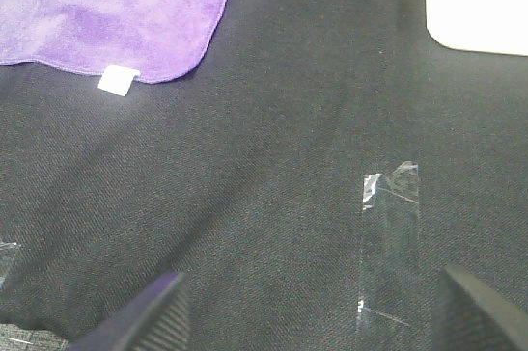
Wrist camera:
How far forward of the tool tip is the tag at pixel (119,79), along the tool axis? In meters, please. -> Roughly 0.357 m.
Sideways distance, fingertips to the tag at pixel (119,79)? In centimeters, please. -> 16.9 cm left or so.
